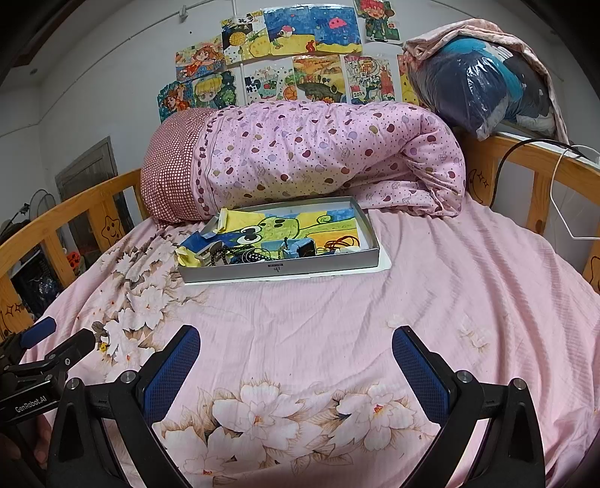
What depth does the camera see the spot at pixel (428, 256) at? I need it in meters.
Answer:
0.333 meters
What depth does the camera see the spot at pixel (178, 145) at? I need it in meters.
Answer:
0.554 meters
What depth does the camera see the spot at pixel (165, 192) at? I need it in meters.
Answer:
0.559 meters
What depth does the camera see the spot at pixel (109, 208) at? I need it in meters.
Answer:
0.531 meters
What depth does the camera see the spot at pixel (330, 361) at? I need it in meters.
Answer:
0.221 meters
